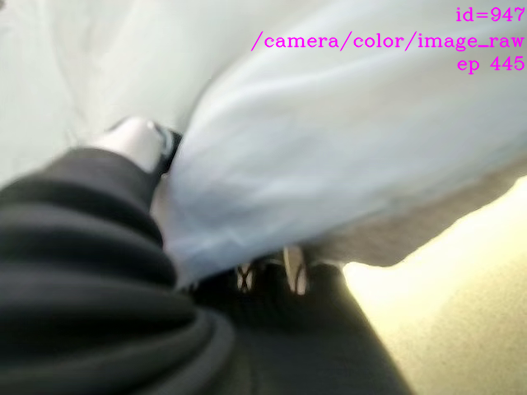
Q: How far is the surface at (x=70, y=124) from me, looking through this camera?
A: 26.1 cm
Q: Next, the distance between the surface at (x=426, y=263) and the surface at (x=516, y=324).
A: 14.9 cm
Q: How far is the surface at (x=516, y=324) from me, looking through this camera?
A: 35.3 cm
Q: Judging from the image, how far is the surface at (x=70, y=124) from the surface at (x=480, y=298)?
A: 61.3 cm
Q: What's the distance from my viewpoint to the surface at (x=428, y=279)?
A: 40.1 cm
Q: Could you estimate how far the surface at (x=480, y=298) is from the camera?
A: 37.6 cm
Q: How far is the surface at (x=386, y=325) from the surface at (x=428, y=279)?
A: 10.2 cm
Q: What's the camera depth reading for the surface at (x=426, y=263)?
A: 40.2 cm
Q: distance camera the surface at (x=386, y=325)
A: 41.1 cm
